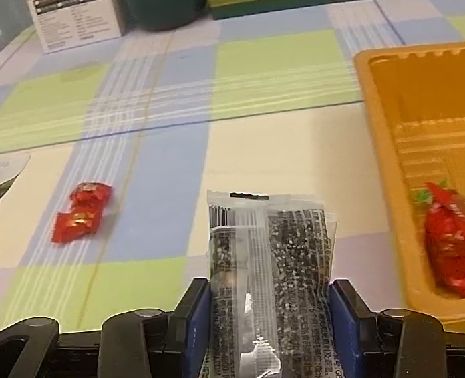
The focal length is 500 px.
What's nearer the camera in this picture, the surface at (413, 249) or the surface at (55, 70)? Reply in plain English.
The surface at (413, 249), I think.

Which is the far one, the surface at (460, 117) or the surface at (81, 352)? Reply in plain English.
The surface at (460, 117) is farther.

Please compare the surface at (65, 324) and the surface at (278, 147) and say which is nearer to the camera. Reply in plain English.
It looks like the surface at (65, 324) is nearer.

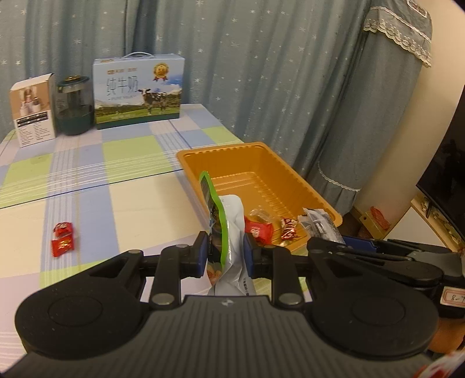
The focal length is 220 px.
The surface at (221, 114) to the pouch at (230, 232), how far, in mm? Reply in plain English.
Around 943 mm.

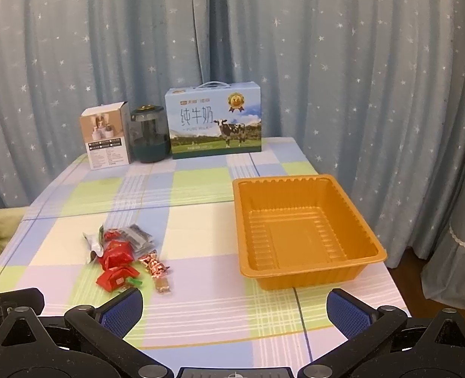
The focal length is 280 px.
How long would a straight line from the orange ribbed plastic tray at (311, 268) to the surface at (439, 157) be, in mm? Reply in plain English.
1207 mm or so.

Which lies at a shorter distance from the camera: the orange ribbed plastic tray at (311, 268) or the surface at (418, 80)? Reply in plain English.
Looks like the orange ribbed plastic tray at (311, 268).

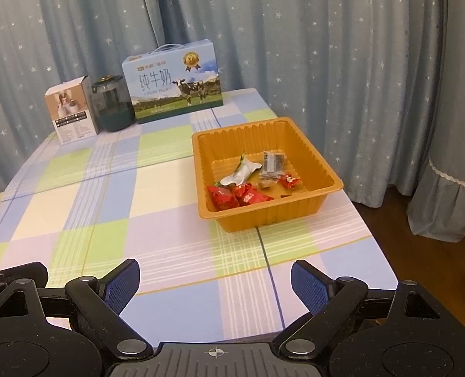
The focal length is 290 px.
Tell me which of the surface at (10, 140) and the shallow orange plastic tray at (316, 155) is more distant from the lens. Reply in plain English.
the surface at (10, 140)

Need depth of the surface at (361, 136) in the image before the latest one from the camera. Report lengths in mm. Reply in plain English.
Around 1155 mm.

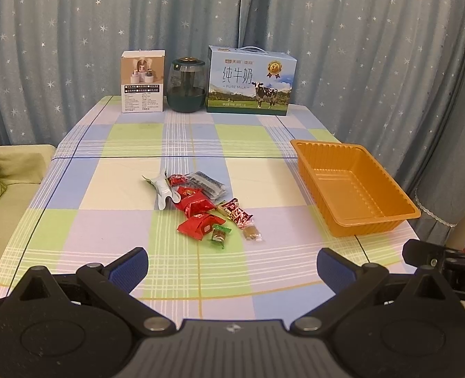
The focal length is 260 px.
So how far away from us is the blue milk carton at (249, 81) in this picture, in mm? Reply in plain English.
The blue milk carton at (249, 81) sits about 770 mm away.

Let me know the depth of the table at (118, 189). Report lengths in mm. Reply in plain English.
Estimated at 479 mm.

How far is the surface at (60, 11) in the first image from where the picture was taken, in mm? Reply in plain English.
698 mm.

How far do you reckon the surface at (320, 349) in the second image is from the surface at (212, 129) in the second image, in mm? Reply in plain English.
They're about 662 mm apart.

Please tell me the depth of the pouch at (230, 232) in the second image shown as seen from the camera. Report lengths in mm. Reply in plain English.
The depth is 139 mm.

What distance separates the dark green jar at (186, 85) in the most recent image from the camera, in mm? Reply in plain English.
The depth is 747 mm.

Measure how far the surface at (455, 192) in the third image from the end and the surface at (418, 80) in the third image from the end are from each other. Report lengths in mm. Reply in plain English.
Straight line: 651 mm.

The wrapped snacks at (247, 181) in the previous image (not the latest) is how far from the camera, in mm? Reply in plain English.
Depth: 552 mm.

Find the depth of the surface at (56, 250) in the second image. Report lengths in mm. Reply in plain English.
I'd say 256 mm.

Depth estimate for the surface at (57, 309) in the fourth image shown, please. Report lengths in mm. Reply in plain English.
Depth: 76 mm.

